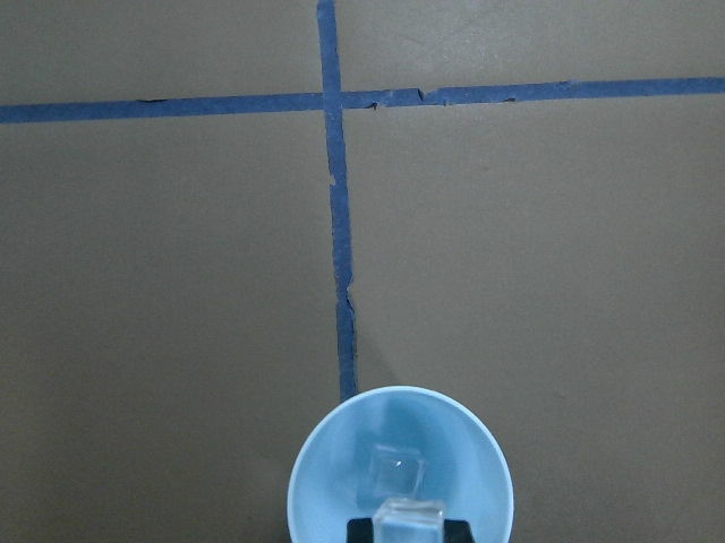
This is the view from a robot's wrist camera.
Looking at this photo, what's the depth of point (691, 78) in cm? 29.5
Determine whether point (707, 122) is located at a distance greater than 38 cm from the camera. no
How far does point (611, 244) lie from the point of view of this shot in cm? 28.0
Can you tell how far point (579, 434) is from the camera in cm? 26.6
Range to point (261, 52) in cm? 28.4
For this image, determine the depth of point (525, 517). (Unit: cm) 25.9
Depth to point (369, 303), please. (Unit: cm) 26.9
